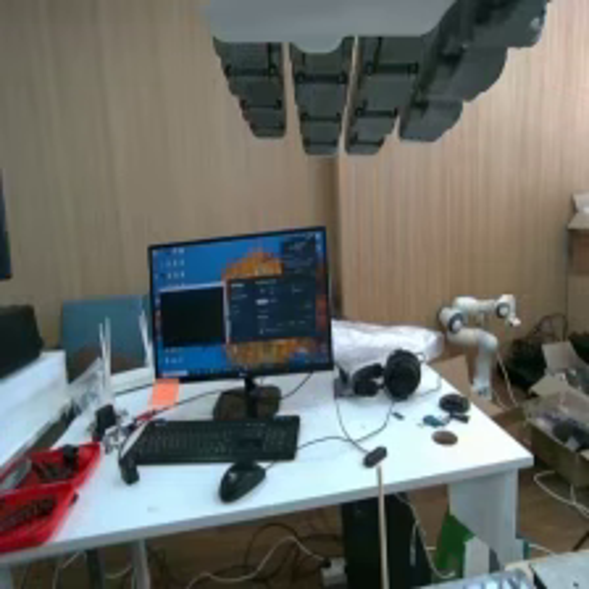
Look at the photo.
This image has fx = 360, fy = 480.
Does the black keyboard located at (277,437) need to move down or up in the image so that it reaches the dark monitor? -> up
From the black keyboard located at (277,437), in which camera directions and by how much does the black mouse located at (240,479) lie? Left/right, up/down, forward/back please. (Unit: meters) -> 0.069 m to the left / 0.021 m down / 0.157 m back
